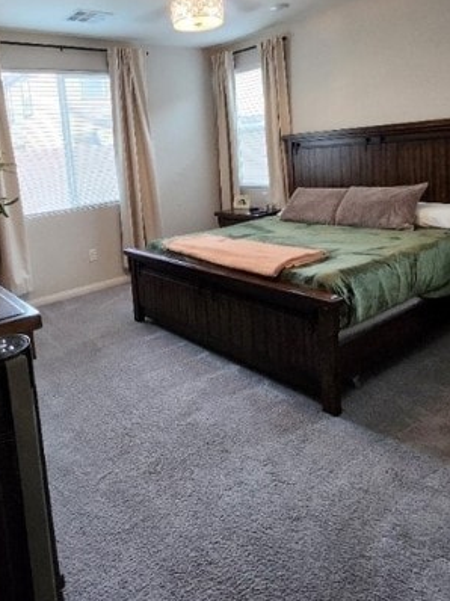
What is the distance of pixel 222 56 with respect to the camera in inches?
189

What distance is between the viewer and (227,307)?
2907mm

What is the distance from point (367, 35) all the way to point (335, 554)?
3.79 meters

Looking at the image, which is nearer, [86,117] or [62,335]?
[62,335]

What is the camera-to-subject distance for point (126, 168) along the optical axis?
4.50 m

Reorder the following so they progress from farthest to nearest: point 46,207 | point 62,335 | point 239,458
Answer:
point 46,207
point 62,335
point 239,458

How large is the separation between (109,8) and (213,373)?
9.21 ft

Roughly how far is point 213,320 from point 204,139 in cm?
301

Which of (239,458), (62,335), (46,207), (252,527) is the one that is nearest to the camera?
(252,527)

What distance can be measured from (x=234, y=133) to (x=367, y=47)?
1.77 metres

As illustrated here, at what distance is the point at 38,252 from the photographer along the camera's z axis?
4.27 m

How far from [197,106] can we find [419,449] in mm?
4193

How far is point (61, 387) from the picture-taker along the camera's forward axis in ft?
9.24

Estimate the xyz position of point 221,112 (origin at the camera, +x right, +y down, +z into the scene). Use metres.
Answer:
(-0.05, -2.21, 5.06)

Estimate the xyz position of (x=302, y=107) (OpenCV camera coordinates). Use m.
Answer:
(0.78, -1.96, 4.43)

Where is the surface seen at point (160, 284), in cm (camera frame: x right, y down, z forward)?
(-48, -15, 340)

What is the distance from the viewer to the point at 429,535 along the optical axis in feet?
5.95

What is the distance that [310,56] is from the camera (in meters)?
4.18

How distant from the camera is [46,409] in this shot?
2.59 m

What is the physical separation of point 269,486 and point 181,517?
1.19ft

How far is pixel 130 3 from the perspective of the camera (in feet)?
10.1

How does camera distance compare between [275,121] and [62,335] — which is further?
[275,121]

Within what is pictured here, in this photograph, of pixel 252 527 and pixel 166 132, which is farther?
pixel 166 132
